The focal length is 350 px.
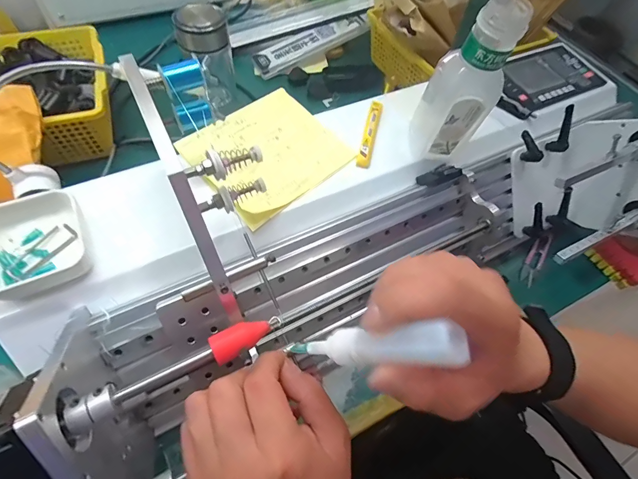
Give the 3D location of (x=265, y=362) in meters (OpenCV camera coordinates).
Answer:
(-0.036, 0.083, 0.237)

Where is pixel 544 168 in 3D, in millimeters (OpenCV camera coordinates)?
(288, -91, 447)

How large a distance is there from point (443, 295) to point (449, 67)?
261mm

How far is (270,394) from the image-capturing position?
223mm

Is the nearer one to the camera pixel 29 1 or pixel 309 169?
pixel 309 169

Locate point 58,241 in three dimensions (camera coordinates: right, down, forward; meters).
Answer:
(-0.226, 0.002, 0.302)

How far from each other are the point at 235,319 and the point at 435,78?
30.2 cm

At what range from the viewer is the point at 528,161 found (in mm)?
432

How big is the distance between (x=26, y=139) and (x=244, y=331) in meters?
0.403

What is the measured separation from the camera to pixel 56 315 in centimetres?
29.3

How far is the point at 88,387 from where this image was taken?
280 mm

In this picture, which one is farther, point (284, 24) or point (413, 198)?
point (284, 24)

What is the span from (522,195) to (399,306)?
0.361 m

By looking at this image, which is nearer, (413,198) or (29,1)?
(413,198)

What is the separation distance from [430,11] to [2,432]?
0.688 meters

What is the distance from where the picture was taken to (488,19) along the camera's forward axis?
285mm

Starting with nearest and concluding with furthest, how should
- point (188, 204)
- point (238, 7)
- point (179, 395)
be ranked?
point (188, 204)
point (179, 395)
point (238, 7)

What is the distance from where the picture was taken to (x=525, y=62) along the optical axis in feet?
1.676

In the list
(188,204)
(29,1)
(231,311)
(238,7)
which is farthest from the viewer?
(238,7)

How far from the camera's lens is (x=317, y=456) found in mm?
220

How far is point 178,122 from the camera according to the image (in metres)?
0.305

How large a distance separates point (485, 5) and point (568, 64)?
0.338 meters

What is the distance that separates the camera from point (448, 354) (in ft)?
0.544
